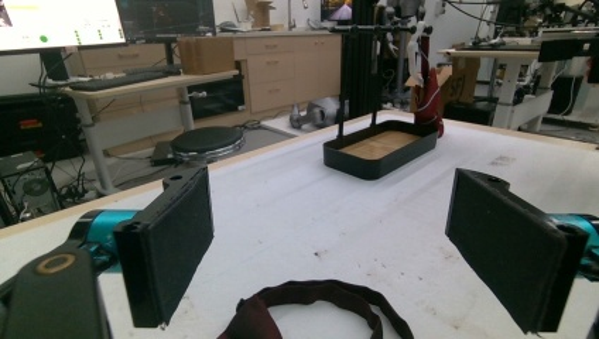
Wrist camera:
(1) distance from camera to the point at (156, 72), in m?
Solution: 1.56 metres
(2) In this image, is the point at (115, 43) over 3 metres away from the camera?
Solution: No
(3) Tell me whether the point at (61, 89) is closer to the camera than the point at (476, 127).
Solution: No
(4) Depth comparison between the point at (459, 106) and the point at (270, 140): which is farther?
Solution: The point at (270, 140)
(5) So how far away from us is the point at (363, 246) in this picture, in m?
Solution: 0.29 metres
